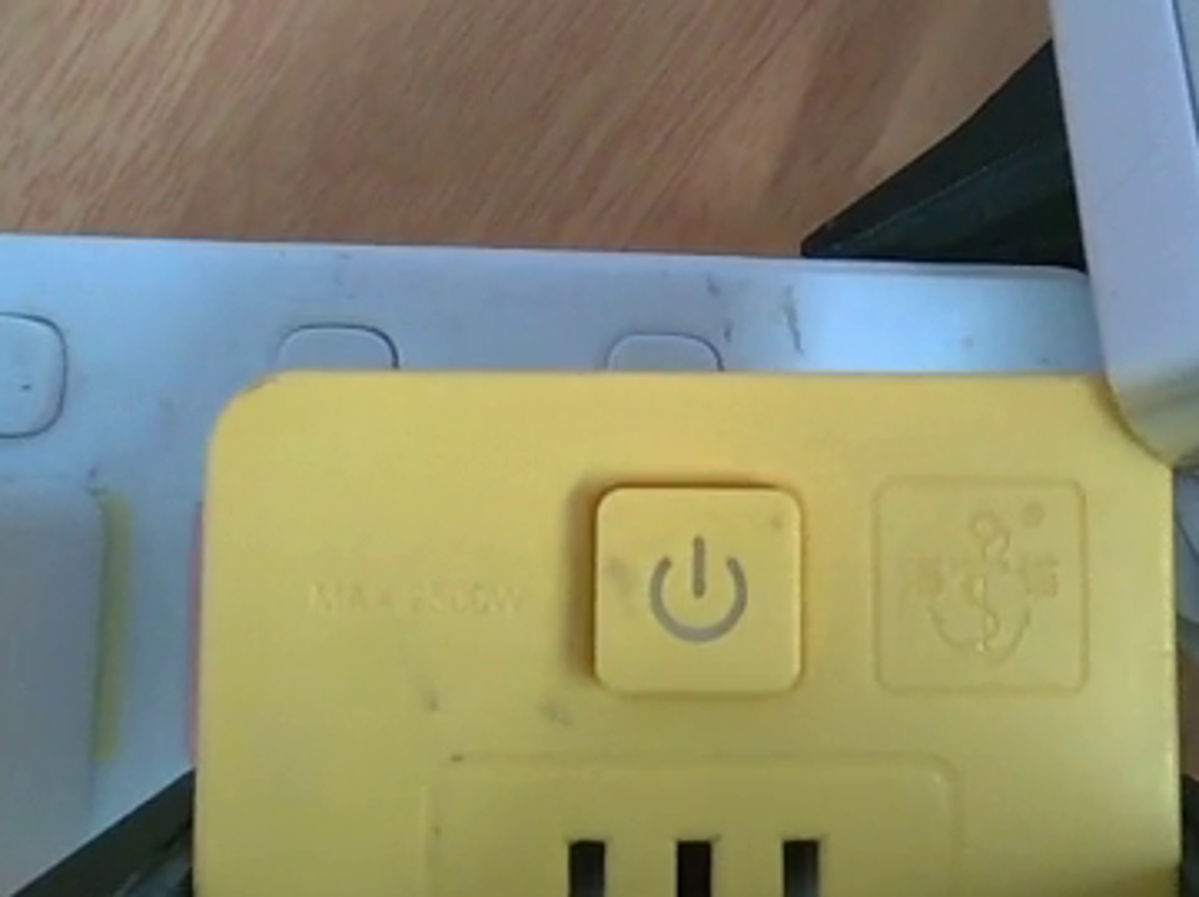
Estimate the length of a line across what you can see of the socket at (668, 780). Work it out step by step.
Actual size: about 6.0 cm
Opposite edges: (200, 780), (1174, 780)
Size in the image = 1174 - 200 = 974 px
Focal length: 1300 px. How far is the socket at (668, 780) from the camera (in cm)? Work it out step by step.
Depth = focal length * actual size / size in the image = 1300 * 6.0 / 974 = 8.0 cm
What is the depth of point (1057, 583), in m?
0.082
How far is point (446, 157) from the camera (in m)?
0.199
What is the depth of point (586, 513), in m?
0.081
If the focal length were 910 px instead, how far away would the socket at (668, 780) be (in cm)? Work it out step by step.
Depth = focal length * actual size / size in the image = 910 * 6.0 / 974 = 5.6 cm
